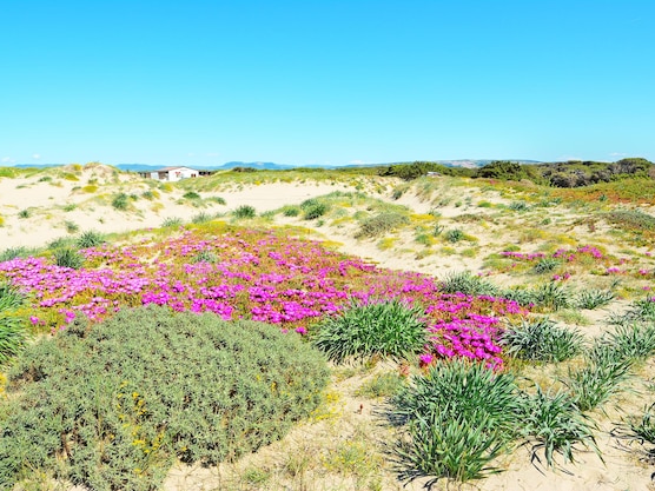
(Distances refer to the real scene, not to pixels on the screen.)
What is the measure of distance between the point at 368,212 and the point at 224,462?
21.4 metres

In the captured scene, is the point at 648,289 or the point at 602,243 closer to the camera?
the point at 648,289

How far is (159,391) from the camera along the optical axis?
415 centimetres

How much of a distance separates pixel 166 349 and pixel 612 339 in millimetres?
7025

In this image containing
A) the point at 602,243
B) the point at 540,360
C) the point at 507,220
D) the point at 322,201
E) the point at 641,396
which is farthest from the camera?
the point at 322,201

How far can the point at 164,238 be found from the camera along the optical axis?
15.7 metres

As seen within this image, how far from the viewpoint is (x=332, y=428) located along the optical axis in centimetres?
445

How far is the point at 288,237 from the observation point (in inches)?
675

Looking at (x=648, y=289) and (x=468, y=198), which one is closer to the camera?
(x=648, y=289)

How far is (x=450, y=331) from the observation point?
6.76 m

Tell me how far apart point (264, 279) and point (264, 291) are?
1075 millimetres

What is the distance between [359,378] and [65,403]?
3732 millimetres

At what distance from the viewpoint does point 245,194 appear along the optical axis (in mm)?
43322

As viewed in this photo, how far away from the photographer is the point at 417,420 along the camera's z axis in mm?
4200

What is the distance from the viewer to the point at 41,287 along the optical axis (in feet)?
29.1

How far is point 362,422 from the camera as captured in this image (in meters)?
4.54

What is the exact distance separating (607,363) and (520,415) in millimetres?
1808

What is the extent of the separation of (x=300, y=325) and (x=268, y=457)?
3448 mm

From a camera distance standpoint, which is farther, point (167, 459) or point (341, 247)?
point (341, 247)

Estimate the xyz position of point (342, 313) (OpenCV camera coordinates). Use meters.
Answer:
(0.28, 1.33, 7.26)

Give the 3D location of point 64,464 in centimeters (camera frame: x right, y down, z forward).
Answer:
(-253, 211, 355)

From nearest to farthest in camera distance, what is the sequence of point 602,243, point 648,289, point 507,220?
point 648,289
point 602,243
point 507,220

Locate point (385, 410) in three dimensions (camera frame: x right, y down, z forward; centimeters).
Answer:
(74, 211, 479)
